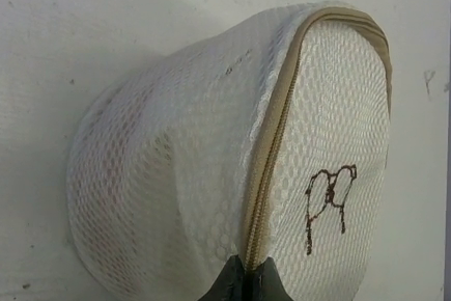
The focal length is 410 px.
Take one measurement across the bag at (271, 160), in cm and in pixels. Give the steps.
Physical span ≈ 16.7 cm
Opposite edges: (75, 139), (383, 173)
Apparent span = √((383 - 75)² + (173 - 139)²) = 310 px
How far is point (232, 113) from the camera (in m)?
0.141
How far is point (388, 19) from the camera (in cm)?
50.3
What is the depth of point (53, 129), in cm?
21.3
